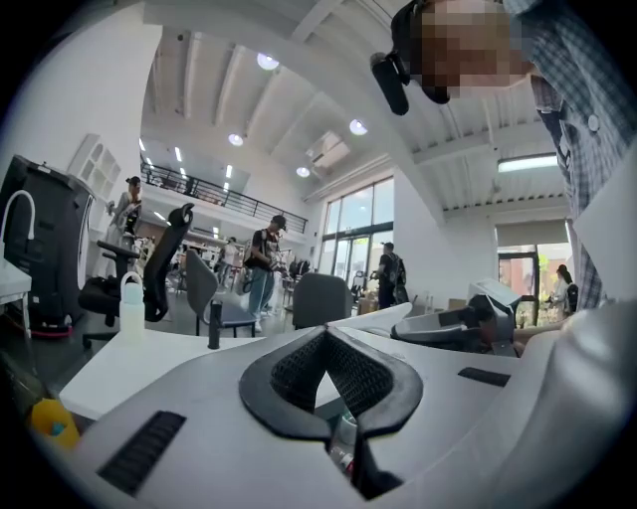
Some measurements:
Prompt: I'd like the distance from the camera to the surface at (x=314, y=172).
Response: 18.7 ft

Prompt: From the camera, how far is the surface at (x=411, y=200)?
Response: 11.5 ft

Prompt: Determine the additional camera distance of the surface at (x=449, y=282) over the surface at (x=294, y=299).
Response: 4.9 ft

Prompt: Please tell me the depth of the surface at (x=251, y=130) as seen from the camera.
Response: 13.9 ft

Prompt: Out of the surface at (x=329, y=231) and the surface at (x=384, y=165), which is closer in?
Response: the surface at (x=384, y=165)

